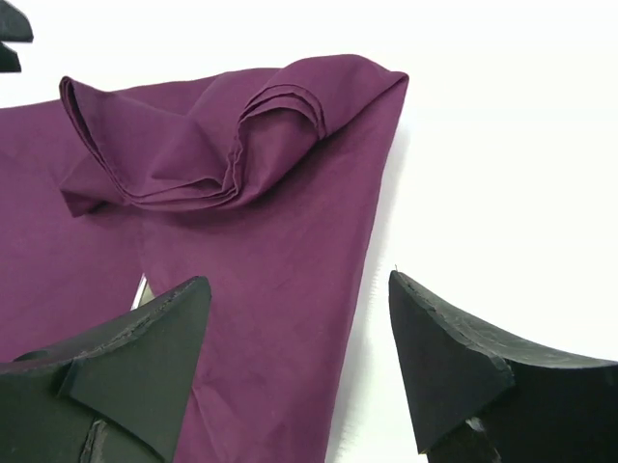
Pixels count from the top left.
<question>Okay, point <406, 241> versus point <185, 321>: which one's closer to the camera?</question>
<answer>point <185, 321></answer>
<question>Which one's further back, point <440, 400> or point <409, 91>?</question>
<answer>point <409, 91></answer>
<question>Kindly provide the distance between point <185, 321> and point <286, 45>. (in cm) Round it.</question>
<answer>33</answer>
